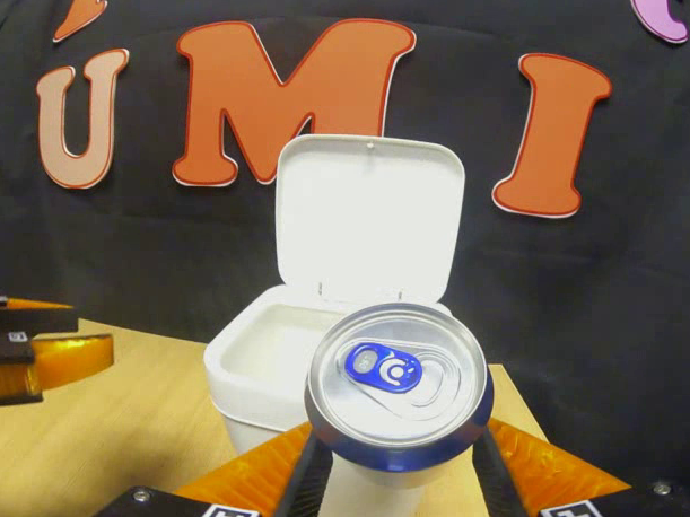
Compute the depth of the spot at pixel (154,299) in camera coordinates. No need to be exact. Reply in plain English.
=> Relative to the camera, the spot at pixel (154,299) sits at a depth of 67 centimeters.
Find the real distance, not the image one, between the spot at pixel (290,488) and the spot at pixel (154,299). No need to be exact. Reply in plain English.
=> Between the spot at pixel (290,488) and the spot at pixel (154,299), the distance is 70 centimeters.
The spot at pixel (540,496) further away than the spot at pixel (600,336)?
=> no
